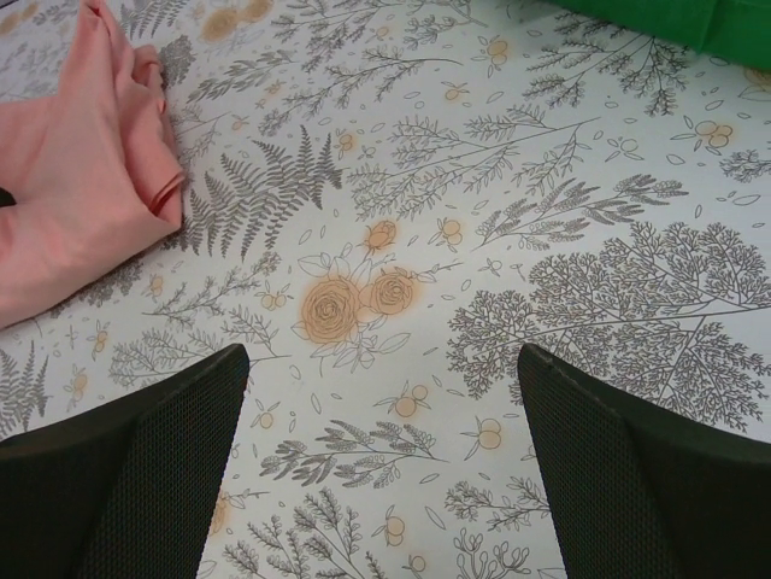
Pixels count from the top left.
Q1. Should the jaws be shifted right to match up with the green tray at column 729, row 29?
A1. Yes.

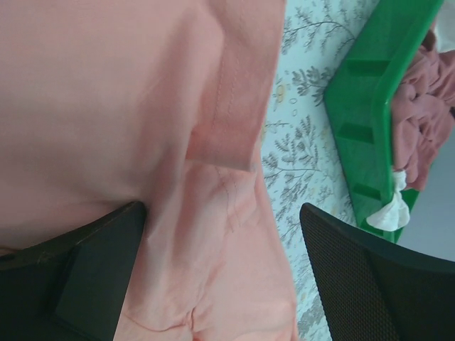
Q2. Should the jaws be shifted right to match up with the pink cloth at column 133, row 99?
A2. No.

